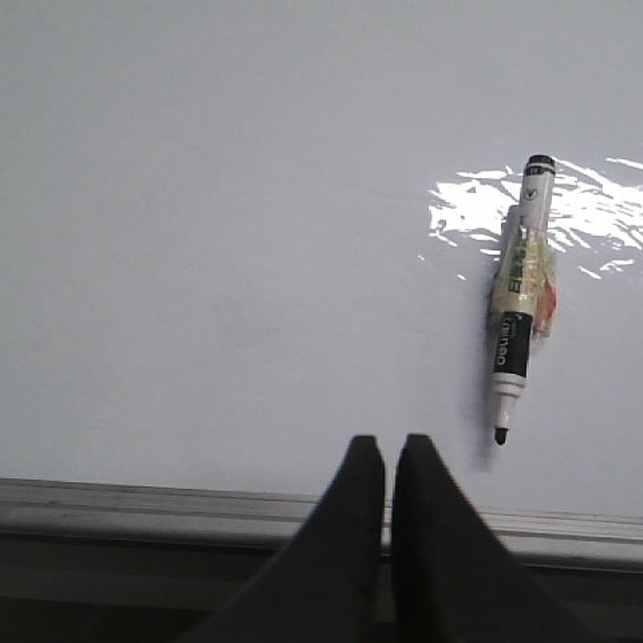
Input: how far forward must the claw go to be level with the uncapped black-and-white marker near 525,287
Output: About 17.7 cm, forward only.
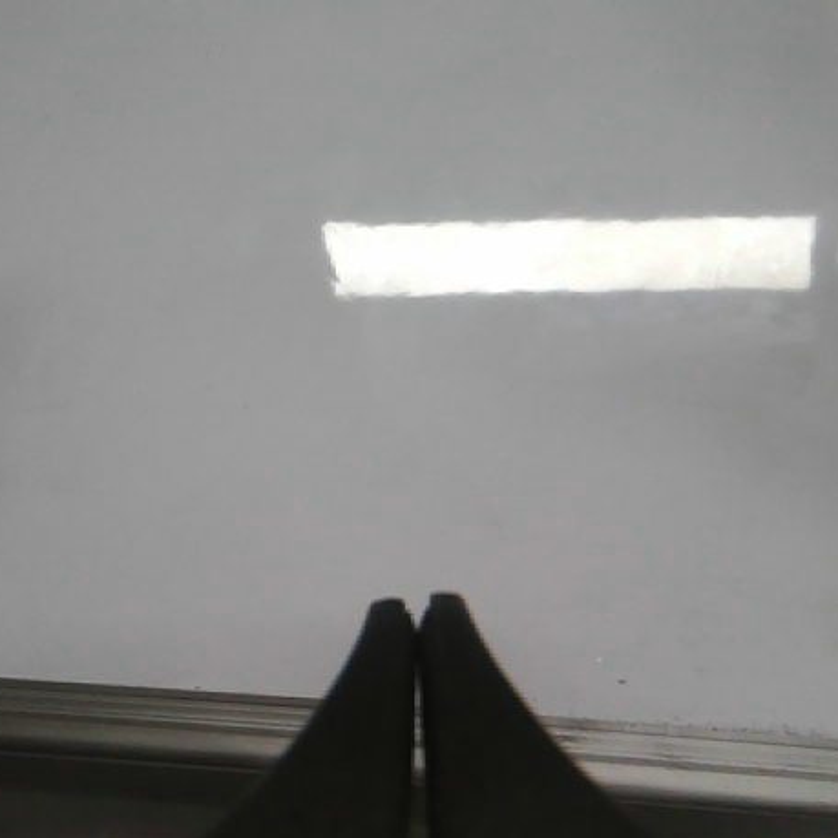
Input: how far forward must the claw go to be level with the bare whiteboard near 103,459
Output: About 17.5 cm, forward only.
